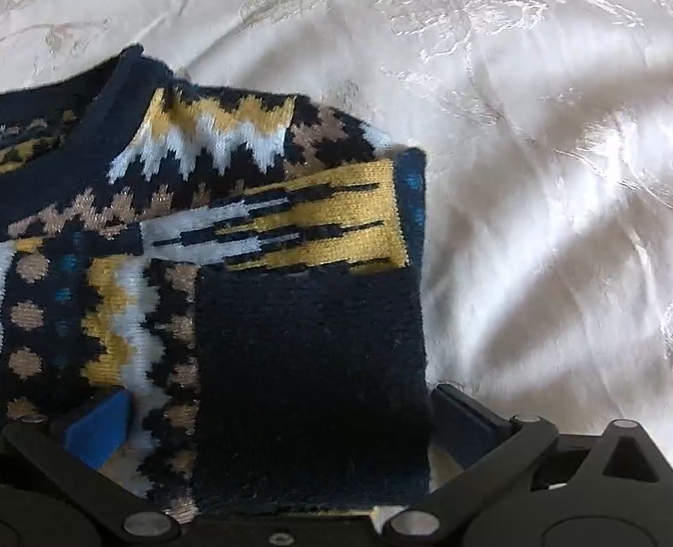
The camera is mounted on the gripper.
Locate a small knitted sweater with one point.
(47, 277)
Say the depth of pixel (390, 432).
125 mm.
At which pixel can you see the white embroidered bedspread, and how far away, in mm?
(551, 161), 167 mm
